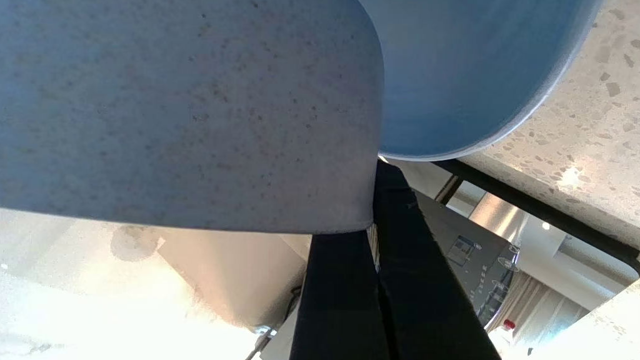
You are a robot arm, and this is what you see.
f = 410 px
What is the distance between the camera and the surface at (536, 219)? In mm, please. roughly 160 mm
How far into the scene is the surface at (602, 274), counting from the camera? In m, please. roughly 0.156 m
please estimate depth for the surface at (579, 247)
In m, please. roughly 0.152 m
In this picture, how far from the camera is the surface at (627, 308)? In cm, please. roughly 18.1 cm
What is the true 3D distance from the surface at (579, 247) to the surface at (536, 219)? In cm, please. roughly 1.8 cm
